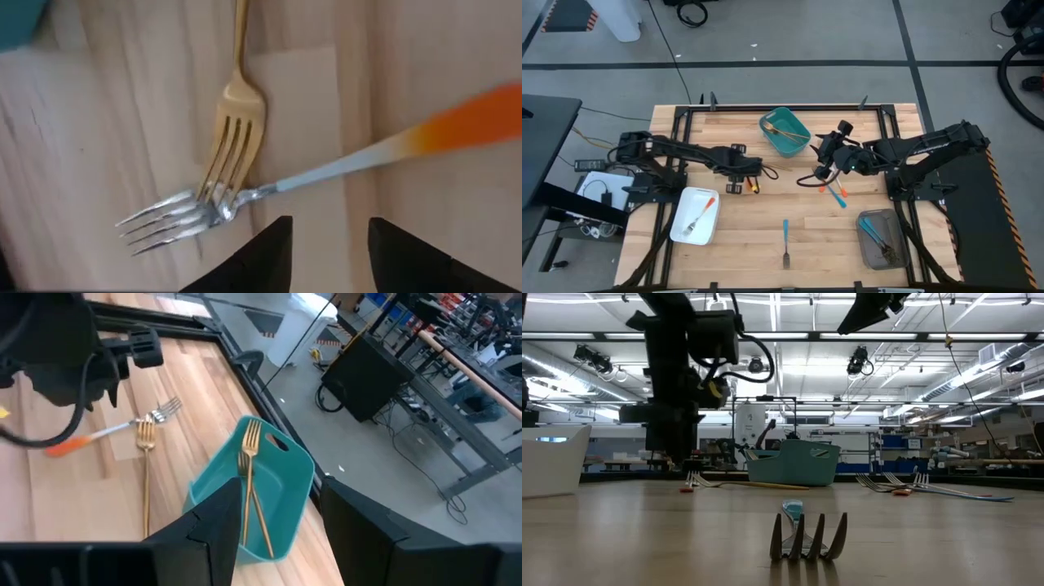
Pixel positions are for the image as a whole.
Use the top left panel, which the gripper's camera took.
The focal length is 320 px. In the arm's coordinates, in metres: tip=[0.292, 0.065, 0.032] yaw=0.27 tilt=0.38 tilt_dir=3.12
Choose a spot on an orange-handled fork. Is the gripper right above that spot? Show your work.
Orange-handled fork: at (334, 168)
Going straight down, the gripper lands at: (362, 200)
Offset right in the picture ≈ -0.013 m
Offset up in the picture ≈ 0.015 m
Picture right, in the arm's axes = (cos(yaw), sin(yaw)) = (cos(0.27), sin(0.27)) = (0.964, 0.267)
Picture up, in the arm's axes = (-sin(yaw), cos(yaw)) = (-0.267, 0.964)
Move = offset right · picture right + offset up · picture up = -0.013 · (0.964, 0.267) + 0.015 · (-0.267, 0.964) = (-0.017, 0.011) m
Goal = tip + move = (0.292, 0.065) + (-0.017, 0.011) = (0.275, 0.076) m
Length of the move = √((-0.017)² + 0.011²) = 0.02025 m
Lined up (within 0.02 m)? 0.02025 ≥ 0.02, so no
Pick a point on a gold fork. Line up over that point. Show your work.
Gold fork: at (236, 106)
Going straight down, the gripper lands at: (362, 200)
Offset right in the picture ≈ -0.061 m
Offset up in the picture ≈ 0.042 m
Picture right, in the arm's axes = (cos(yaw), sin(yaw)) = (cos(0.27), sin(0.27)) = (0.964, 0.267)
Picture up, in the arm's axes = (-sin(yaw), cos(yaw)) = (-0.267, 0.964)
Move = offset right · picture right + offset up · picture up = -0.061 · (0.964, 0.267) + 0.042 · (-0.267, 0.964) = (-0.070, 0.024) m
Goal = tip + move = (0.292, 0.065) + (-0.070, 0.024) = (0.222, 0.089) m
Length of the move = √((-0.070)² + 0.024²) = 0.074 m
Lined up already (within 0.02 m)? 0.074 ≥ 0.02, so no
